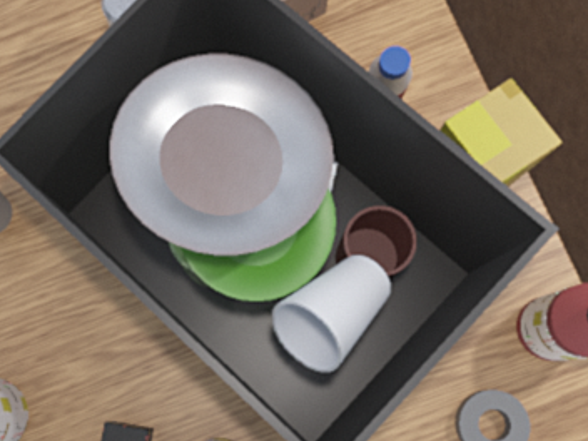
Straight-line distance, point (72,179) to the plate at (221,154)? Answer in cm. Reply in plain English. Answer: The estimated distance from the plate at (221,154) to point (72,179) is 19.2 centimetres.
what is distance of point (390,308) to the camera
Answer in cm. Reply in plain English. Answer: Along the camera's viewing axis, point (390,308) is 77.1 centimetres out.
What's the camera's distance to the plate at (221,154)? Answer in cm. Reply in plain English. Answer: In this image, the depth of the plate at (221,154) is roughly 63.3 centimetres.
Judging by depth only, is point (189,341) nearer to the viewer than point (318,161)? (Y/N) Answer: Y.
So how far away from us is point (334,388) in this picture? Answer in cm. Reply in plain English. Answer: Point (334,388) sits 74.9 centimetres from the camera.
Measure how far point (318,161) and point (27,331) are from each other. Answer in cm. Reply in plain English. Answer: The actual distance between point (318,161) and point (27,331) is close to 37.7 centimetres.
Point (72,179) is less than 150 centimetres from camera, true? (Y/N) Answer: Y.
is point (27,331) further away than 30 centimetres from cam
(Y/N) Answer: Y.
